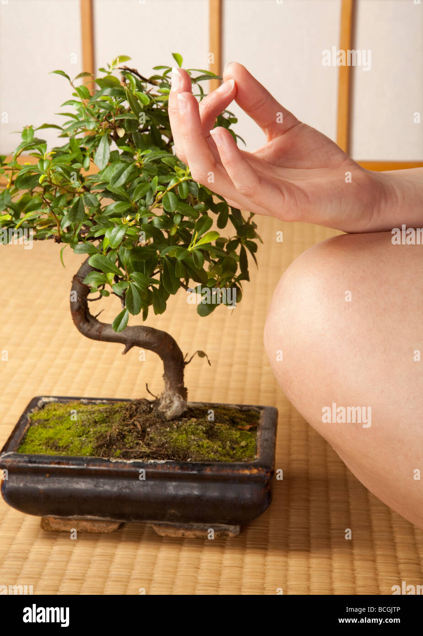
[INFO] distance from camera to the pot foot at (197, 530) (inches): 26
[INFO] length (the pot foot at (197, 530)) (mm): 55
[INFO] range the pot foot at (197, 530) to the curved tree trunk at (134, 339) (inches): 5
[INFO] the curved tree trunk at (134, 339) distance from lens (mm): 658
